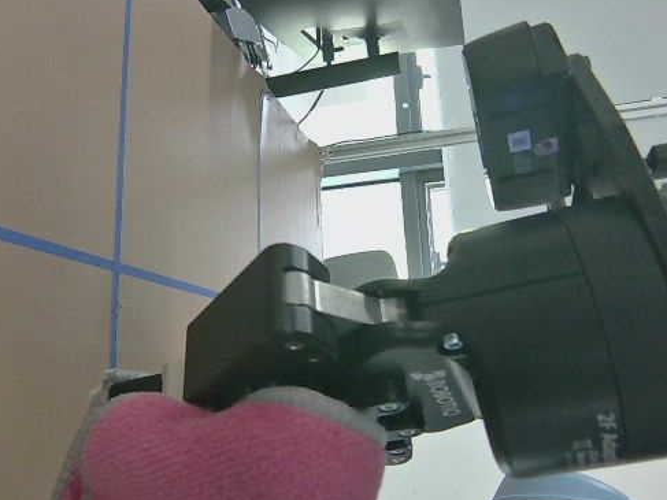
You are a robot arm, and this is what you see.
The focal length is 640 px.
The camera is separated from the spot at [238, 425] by 148 millimeters.
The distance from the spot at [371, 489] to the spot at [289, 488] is 26 millimeters.
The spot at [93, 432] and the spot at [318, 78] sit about 1056 millimeters from each other.
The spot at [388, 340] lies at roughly 163 millimeters from the camera.
